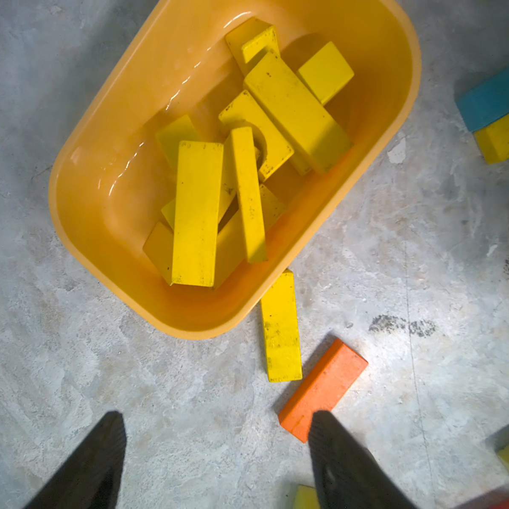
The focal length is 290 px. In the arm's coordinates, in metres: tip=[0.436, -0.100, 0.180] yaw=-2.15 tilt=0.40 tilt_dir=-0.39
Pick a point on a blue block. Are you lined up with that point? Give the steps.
Blue block: pixel (491, 94)
Spot straight below the gripper: (228, 324)
Error right in the image: about 0.202 m
Error up in the image: about 0.157 m
Image right, in the arm's axes = (cos(yaw), sin(yaw)) = (cos(-2.15), sin(-2.15)) = (-0.547, -0.837)
Image up, in the arm's axes = (-sin(yaw), cos(yaw)) = (0.837, -0.547)
Move = error right * image right + error up * image up = 0.202 * (-0.547, -0.837) + 0.157 * (0.837, -0.547) = (0.021, -0.255) m
Target = tip + move = (0.436, -0.100) + (0.021, -0.255) = (0.457, -0.355) m
Length of the move = sqrt(0.021^2 + (-0.255)^2) = 0.256 m
Lined up (within 0.02 m)? 0.256 >= 0.02, so no
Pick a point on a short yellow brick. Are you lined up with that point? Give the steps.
Short yellow brick: pixel (279, 311)
Spot straight below the gripper: (228, 324)
Error right in the image: about 0.042 m
Error up in the image: about -0.005 m (measured in the arm's xy plane; from this camera angle, the point appears above the landing spot)
Image right, in the arm's axes = (cos(yaw), sin(yaw)) = (cos(-2.15), sin(-2.15)) = (-0.547, -0.837)
Image up, in the arm's axes = (-sin(yaw), cos(yaw)) = (0.837, -0.547)
Move = error right * image right + error up * image up = 0.042 * (-0.547, -0.837) + (-0.005) * (0.837, -0.547) = (-0.027, -0.032) m
Target = tip + move = (0.436, -0.100) + (-0.027, -0.032) = (0.409, -0.132) m
Length of the move = sqrt((-0.027)^2 + (-0.032)^2) = 0.042 m
Lined up (within 0.02 m)? 0.042 >= 0.02, so no
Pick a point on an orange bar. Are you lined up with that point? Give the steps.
Orange bar: pixel (336, 372)
Spot straight below the gripper: (228, 324)
Error right in the image: about 0.091 m
Error up in the image: about -0.054 m
Image right, in the arm's axes = (cos(yaw), sin(yaw)) = (cos(-2.15), sin(-2.15)) = (-0.547, -0.837)
Image up, in the arm's axes = (-sin(yaw), cos(yaw)) = (0.837, -0.547)
Move = error right * image right + error up * image up = 0.091 * (-0.547, -0.837) + (-0.054) * (0.837, -0.547) = (-0.095, -0.047) m
Target = tip + move = (0.436, -0.100) + (-0.095, -0.047) = (0.341, -0.147) m
Length of the move = sqrt((-0.095)^2 + (-0.047)^2) = 0.106 m
Lined up (within 0.02 m)? 0.106 >= 0.02, so no
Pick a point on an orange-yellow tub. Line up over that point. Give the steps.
Orange-yellow tub: pixel (177, 75)
Spot straight below the gripper: (228, 324)
Error right in the image: about -0.043 m
Error up in the image: about 0.179 m
Image right, in the arm's axes = (cos(yaw), sin(yaw)) = (cos(-2.15), sin(-2.15)) = (-0.547, -0.837)
Image up, in the arm's axes = (-sin(yaw), cos(yaw)) = (0.837, -0.547)
Move = error right * image right + error up * image up = -0.043 * (-0.547, -0.837) + 0.179 * (0.837, -0.547) = (0.173, -0.062) m
Target = tip + move = (0.436, -0.100) + (0.173, -0.062) = (0.609, -0.162) m
Length of the move = sqrt(0.173^2 + (-0.062)^2) = 0.184 m
Lined up already (within 0.02 m)? 0.184 >= 0.02, so no
